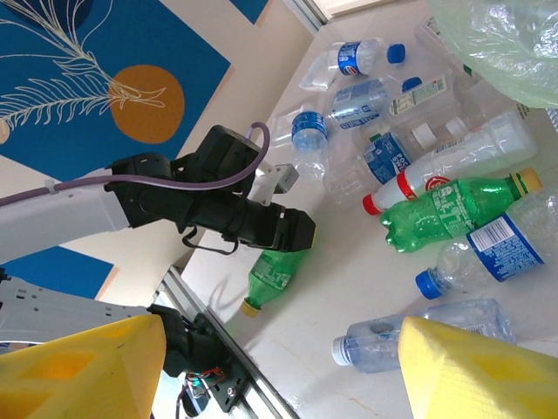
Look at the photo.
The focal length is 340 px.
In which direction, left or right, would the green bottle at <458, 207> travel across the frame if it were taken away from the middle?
Right
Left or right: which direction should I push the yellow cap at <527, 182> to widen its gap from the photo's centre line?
Right
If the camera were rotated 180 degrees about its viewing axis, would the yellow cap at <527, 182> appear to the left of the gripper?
Yes
